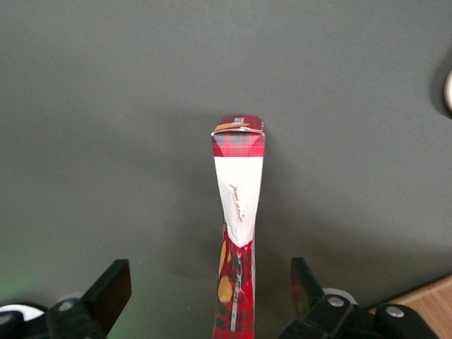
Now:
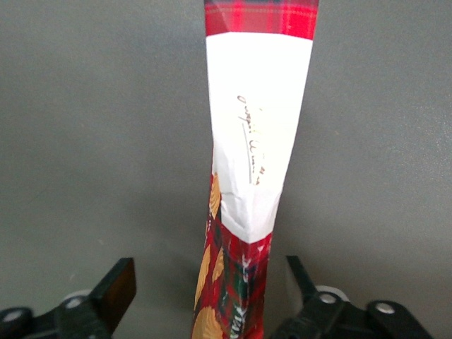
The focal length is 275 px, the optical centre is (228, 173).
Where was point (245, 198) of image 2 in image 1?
[236, 227]
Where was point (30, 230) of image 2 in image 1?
[111, 234]
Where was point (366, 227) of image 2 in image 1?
[327, 223]
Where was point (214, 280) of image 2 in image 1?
[228, 261]
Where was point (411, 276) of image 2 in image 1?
[360, 254]
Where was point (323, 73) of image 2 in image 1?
[291, 130]
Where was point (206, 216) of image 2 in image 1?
[222, 221]
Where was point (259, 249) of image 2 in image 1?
[245, 248]
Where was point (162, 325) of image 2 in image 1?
[199, 290]
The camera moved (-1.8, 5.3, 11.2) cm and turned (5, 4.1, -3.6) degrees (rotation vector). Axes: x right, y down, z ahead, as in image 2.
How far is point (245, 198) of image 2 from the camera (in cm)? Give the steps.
Same point in image 1: (236, 227)
Lens distortion: small
Without the rotation = (236, 227) rotated by (-5, -4.1, 3.6) degrees = (212, 252)
Disparity in y = 252 - 198 = 54 px
Pixels from centre = 252 - 173 = 79 px
Depth = (focal length × move down - pixels from centre × move ahead) / disparity = (275 × 5.3 - 79 × 11.2) / 54 = (1457.5 - 884.8) / 54 = 572.7 / 54 = 10.6 cm
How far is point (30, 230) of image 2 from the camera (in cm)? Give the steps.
Same point in image 1: (111, 234)
Lens distortion: small
Without the rotation = (111, 234) rotated by (-5, -4.1, 3.6) degrees = (79, 254)
Disparity in x = 79 - 30 = 49 px
Pixels from centre = 79 - 228 = -149 px
Depth = (focal length × move right - pixels from centre × move ahead) / disparity = (275 × (-1.8) - (-149) × 11.2) / 49 = (-495 - (-1668.8)) / 49 = 1173.8 / 49 = 24.0 cm
